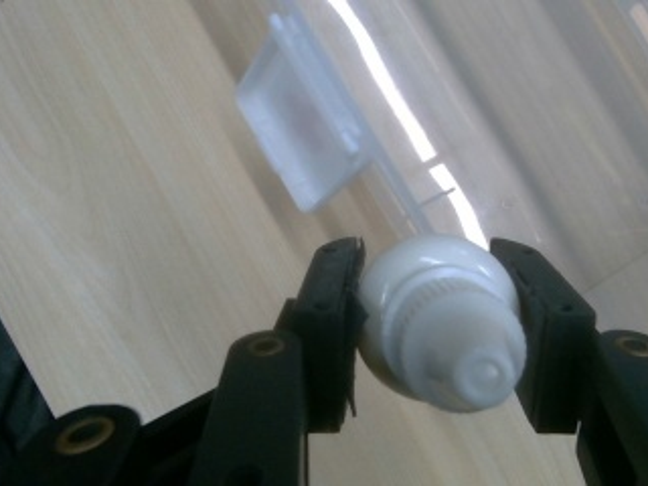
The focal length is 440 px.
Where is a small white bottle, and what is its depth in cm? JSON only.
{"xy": [442, 318], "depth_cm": 6.9}
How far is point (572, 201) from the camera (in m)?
0.272
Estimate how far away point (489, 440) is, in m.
0.259
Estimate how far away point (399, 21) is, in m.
0.271
